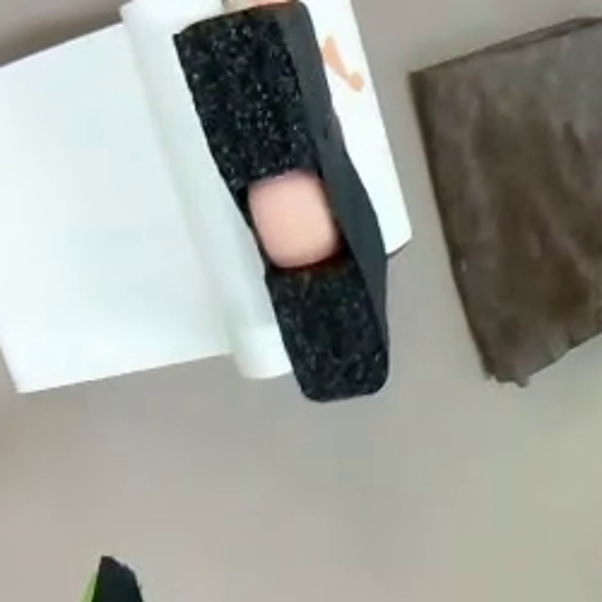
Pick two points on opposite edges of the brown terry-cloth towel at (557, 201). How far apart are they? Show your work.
Real size ≈ 16.2 cm
Edges: (521, 37), (588, 338)
Size in the image = √((588 - 521)² + (338 - 37)²) = 308 px
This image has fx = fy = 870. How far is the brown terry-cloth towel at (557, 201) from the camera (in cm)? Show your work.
Distance from the camera = focal length · real size / size in the image = 870 · 16.2 / 308 = 45.8 cm
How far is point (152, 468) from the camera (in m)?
0.317
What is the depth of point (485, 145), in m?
0.401
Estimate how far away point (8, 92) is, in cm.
23.5
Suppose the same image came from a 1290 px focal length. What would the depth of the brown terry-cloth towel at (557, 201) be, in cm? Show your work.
Distance from the camera = focal length · real size / size in the image = 1290 · 16.2 / 308 = 67.9 cm
